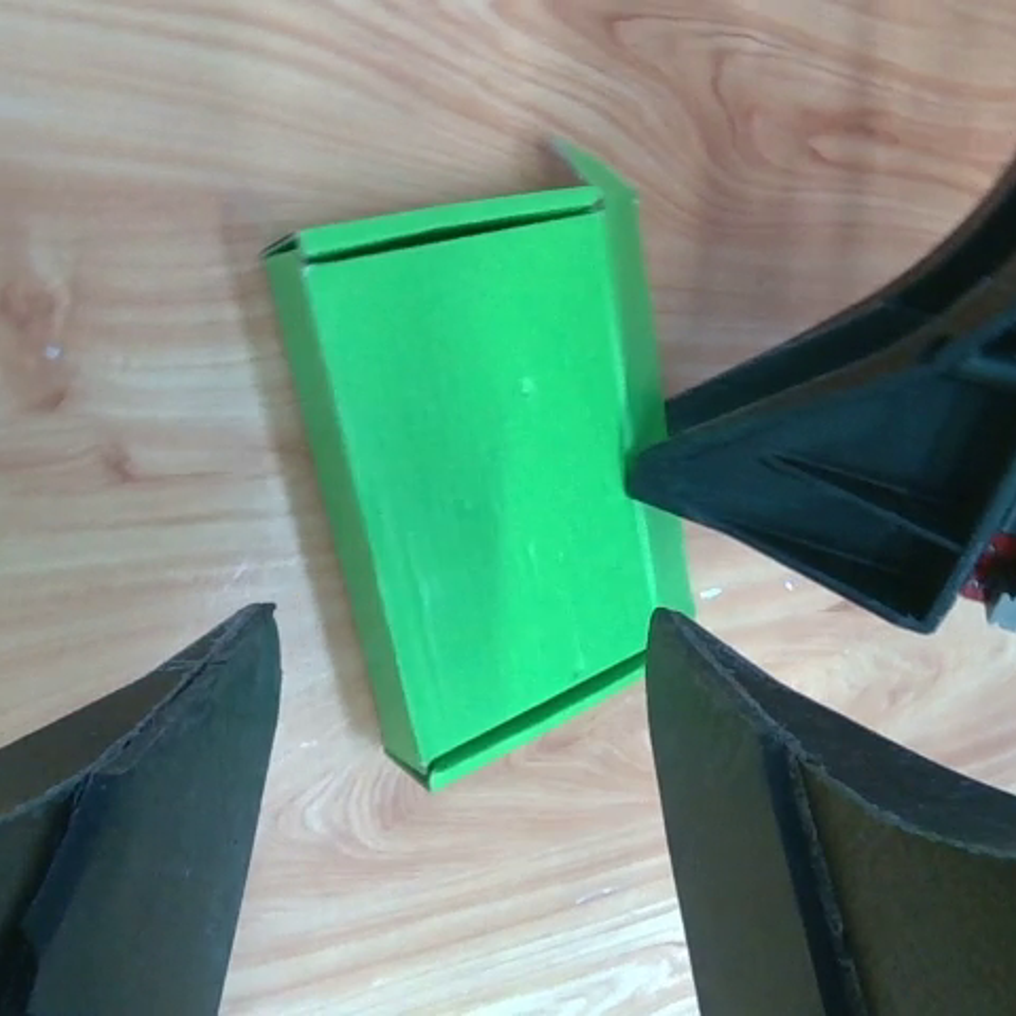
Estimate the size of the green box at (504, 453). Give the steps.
Physical size ≈ 12.8 cm
Opposite edges: (444, 209), (570, 716)
Size in pixels = sqrt((570 - 444)^2 + (716 - 209)^2) = 522 px
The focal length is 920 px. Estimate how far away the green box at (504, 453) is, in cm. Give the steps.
Depth = focal length * physical size / size in pixels = 920 * 12.8 / 522 = 22.6 cm
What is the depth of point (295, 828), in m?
0.23
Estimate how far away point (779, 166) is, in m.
0.29
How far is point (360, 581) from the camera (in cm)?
21.3
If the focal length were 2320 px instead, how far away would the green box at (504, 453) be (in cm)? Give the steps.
Depth = focal length * physical size / size in pixels = 2320 * 12.8 / 522 = 56.9 cm
